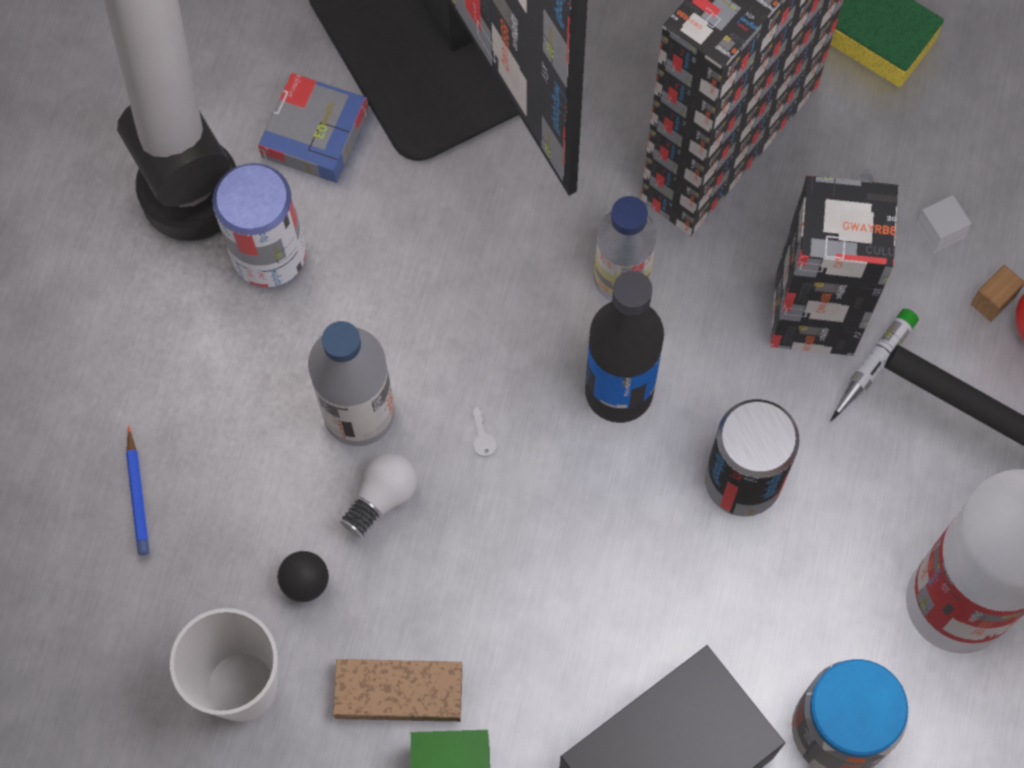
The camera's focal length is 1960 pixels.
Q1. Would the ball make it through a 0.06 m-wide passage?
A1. Yep

